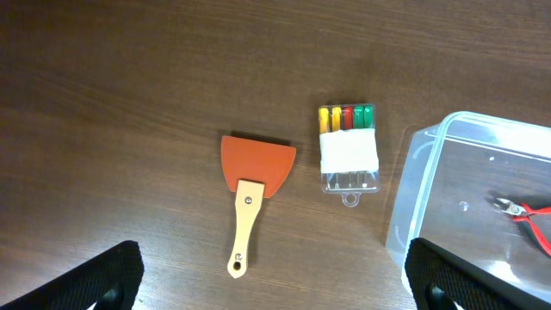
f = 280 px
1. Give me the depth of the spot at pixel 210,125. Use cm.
38.0 cm.
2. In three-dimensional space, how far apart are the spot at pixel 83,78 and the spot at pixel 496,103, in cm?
55.8 cm.
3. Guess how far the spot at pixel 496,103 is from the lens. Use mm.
352 mm.
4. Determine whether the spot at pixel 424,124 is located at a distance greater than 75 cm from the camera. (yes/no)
No.
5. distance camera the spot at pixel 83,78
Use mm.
396 mm.
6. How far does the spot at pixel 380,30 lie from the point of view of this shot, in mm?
363 mm.
